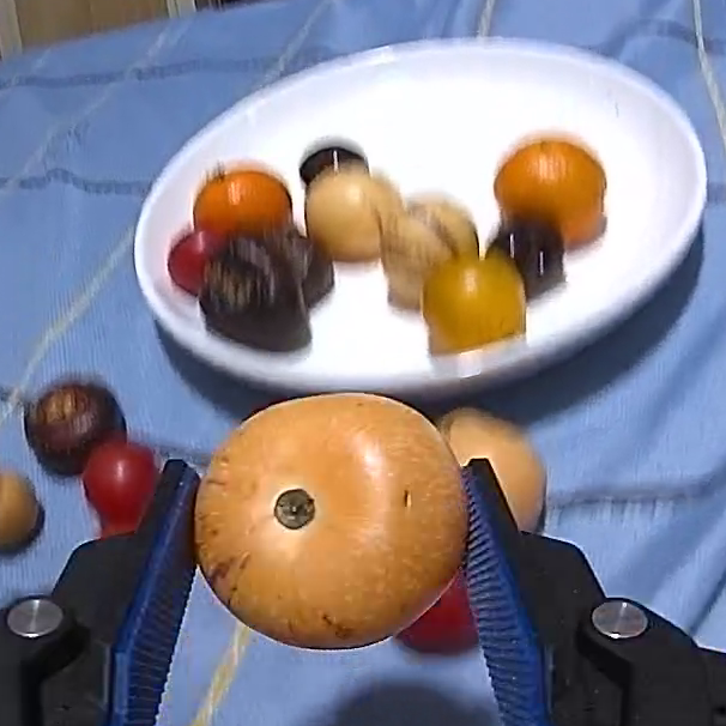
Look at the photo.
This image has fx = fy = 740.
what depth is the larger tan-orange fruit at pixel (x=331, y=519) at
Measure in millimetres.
The larger tan-orange fruit at pixel (x=331, y=519) sits 96 mm from the camera.

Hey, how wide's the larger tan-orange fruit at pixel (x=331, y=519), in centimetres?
The span of the larger tan-orange fruit at pixel (x=331, y=519) from edge to edge is 3.9 cm.

